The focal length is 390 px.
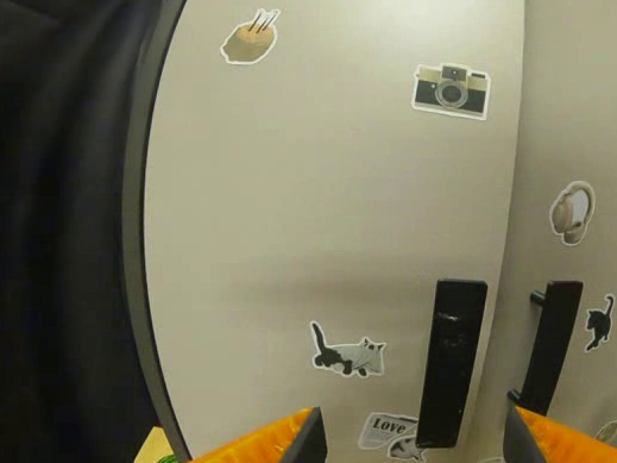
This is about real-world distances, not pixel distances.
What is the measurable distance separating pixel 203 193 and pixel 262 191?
3.2cm

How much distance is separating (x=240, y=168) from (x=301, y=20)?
0.308ft

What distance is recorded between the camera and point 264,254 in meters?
0.196

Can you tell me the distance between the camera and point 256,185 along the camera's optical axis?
0.627 ft

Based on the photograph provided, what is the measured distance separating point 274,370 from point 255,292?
0.054 metres

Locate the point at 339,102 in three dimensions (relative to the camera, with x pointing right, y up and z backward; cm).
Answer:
(1.2, 7.2, -17.9)

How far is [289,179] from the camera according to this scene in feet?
0.618

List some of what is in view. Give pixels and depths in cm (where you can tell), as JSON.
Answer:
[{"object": "cat sticker", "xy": [346, 351]}, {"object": "shoe cabinet", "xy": [326, 208], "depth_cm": 18.8}]

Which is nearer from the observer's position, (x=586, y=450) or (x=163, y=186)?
(x=586, y=450)

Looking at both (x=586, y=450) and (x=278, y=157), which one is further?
(x=278, y=157)

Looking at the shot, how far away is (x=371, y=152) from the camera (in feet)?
0.595

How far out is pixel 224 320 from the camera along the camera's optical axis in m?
0.206

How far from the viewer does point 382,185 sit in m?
0.183

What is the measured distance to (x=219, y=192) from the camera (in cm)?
19.4

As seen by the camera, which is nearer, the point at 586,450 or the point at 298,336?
the point at 586,450

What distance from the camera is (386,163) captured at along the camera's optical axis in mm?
181

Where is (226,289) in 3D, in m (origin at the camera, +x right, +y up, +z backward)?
(-0.046, -0.035, -0.202)

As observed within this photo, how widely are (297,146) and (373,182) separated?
0.141 feet
